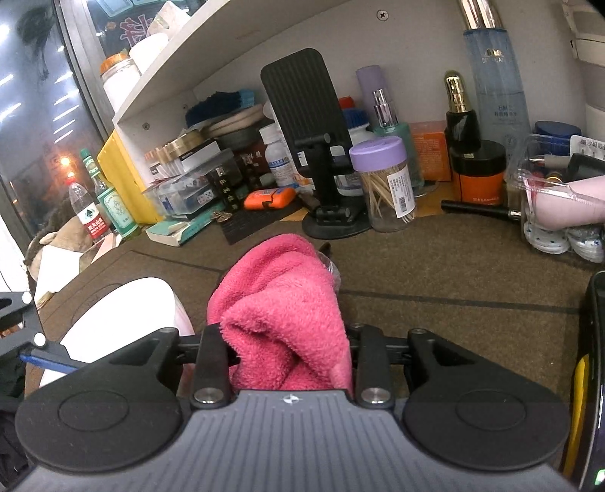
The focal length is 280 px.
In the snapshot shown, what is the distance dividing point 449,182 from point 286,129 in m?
0.173

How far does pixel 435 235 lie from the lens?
0.196 m

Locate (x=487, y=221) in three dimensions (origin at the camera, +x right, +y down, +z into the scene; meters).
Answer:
(0.152, -0.020, 0.182)

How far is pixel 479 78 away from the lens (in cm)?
18.7

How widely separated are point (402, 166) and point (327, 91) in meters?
0.085

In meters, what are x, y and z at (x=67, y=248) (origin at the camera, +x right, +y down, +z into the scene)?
(-0.613, 0.003, 0.585)

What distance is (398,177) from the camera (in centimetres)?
20.2

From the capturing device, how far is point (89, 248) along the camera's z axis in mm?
643

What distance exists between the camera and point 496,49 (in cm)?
14.9

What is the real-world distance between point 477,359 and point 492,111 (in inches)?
9.74

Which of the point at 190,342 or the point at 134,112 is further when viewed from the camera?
the point at 134,112

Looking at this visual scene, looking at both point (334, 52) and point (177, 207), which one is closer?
point (334, 52)

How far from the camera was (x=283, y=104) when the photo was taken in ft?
0.760

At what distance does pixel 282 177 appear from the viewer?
14.80 inches

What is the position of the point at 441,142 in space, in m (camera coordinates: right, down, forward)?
(0.150, -0.106, 0.243)

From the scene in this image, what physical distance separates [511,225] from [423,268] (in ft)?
0.274

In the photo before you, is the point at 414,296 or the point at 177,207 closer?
the point at 414,296

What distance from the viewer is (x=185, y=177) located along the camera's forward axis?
36.9 cm

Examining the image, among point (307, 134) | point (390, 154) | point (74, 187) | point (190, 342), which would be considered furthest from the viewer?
point (74, 187)

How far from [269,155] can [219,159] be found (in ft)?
0.265

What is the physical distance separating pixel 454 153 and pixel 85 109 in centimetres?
121.7

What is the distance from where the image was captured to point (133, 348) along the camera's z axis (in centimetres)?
7.1

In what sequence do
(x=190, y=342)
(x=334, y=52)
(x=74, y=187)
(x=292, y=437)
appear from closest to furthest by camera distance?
(x=292, y=437)
(x=190, y=342)
(x=334, y=52)
(x=74, y=187)
